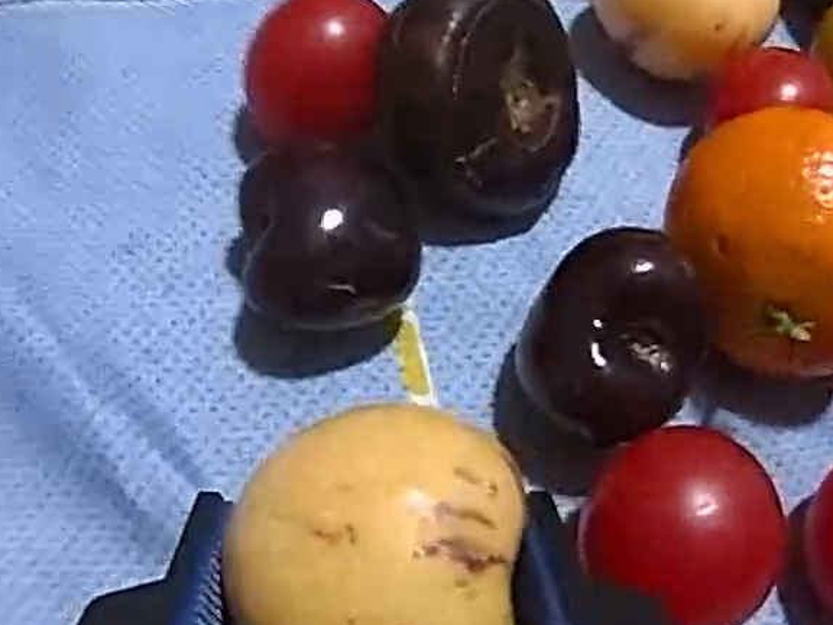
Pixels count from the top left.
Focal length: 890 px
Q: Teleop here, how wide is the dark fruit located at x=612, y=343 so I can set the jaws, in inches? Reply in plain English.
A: In reality, the dark fruit located at x=612, y=343 is 1 in wide.
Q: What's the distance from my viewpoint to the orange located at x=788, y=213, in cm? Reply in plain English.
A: In camera coordinates, the orange located at x=788, y=213 has a depth of 12 cm.
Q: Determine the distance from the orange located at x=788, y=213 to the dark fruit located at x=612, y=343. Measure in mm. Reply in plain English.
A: The straight-line distance between the orange located at x=788, y=213 and the dark fruit located at x=612, y=343 is 34 mm.
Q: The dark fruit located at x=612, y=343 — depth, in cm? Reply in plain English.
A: Measured from the camera, the dark fruit located at x=612, y=343 is 12 cm away.
